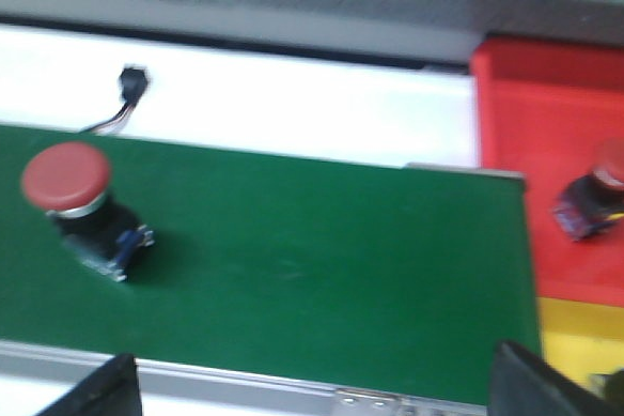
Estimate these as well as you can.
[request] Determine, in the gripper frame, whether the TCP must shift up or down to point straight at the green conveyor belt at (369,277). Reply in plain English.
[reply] It's down.
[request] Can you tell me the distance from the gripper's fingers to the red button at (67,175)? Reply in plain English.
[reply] Something like 184 millimeters.
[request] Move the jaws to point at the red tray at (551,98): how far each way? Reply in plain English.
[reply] 210 millimeters right and 26 millimeters up.
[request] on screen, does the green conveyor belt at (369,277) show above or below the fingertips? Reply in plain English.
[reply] In the picture, the green conveyor belt at (369,277) is above the fingertips.
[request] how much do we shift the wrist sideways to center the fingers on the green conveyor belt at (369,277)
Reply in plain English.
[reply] Just about 30 millimeters right.
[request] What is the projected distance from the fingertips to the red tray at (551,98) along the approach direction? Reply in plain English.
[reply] Roughly 392 millimeters ahead of the tips.
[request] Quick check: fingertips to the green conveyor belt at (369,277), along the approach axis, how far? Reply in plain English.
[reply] 180 millimeters forward.
